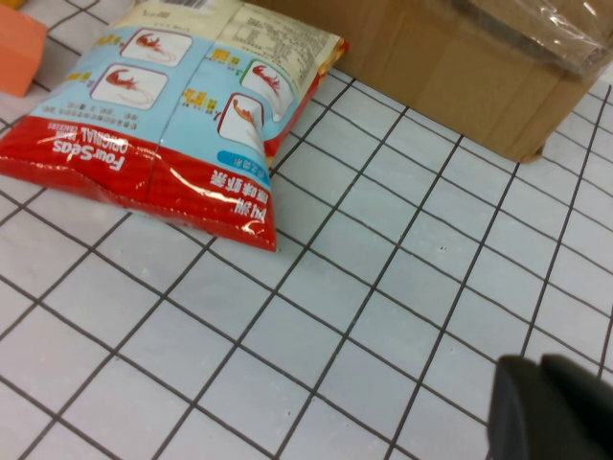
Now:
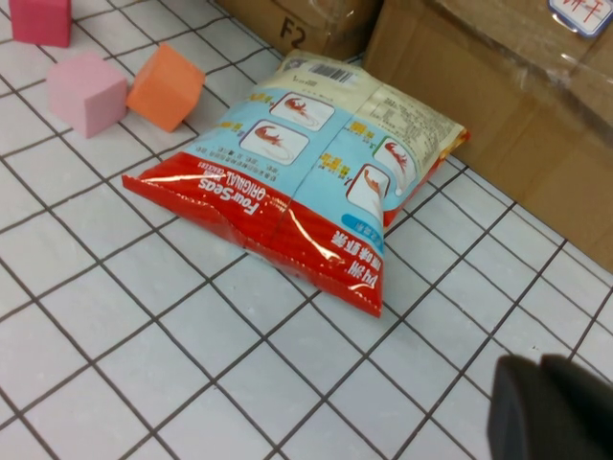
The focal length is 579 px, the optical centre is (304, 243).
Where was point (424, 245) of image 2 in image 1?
[320, 168]
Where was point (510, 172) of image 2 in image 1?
[396, 76]
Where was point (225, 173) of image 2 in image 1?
[79, 131]
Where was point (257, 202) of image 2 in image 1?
[121, 156]
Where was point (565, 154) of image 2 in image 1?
[444, 47]
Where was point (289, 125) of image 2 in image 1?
[144, 64]
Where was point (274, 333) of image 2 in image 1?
[174, 289]
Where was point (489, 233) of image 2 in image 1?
[385, 143]
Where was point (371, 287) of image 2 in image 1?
[261, 222]
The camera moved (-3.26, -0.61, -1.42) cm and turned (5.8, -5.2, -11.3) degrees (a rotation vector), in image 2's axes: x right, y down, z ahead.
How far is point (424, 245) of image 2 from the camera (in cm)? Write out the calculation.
Match in image 1: (320, 168)
Lens distortion: small
With the camera's turn undone = (320, 168) rotated by (-5.8, 5.2, 11.3) degrees = (381, 236)
Shift in x = 381 - 424 = -43 px
Pixels from centre = 381 - 304 = 77 px
Depth = (focal length * move right - pixels from centre * move ahead) / shift = (579 * (-3.26) - 77 * (-1.42)) / (-43) = (-1887.54 - (-109.34)) / (-43) = -1778.2 / (-43) = 41.4 cm
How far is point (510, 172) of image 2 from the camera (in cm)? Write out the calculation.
Match in image 1: (396, 76)
Lens distortion: small
With the camera's turn undone = (396, 76) rotated by (-5.8, 5.2, 11.3) degrees = (473, 161)
Shift in x = 473 - 510 = -37 px
Pixels from centre = 473 - 304 = 169 px
Depth = (focal length * move right - pixels from centre * move ahead) / shift = (579 * (-3.26) - 169 * (-1.42)) / (-37) = (-1887.54 - (-239.98)) / (-37) = -1647.56 / (-37) = 44.5 cm
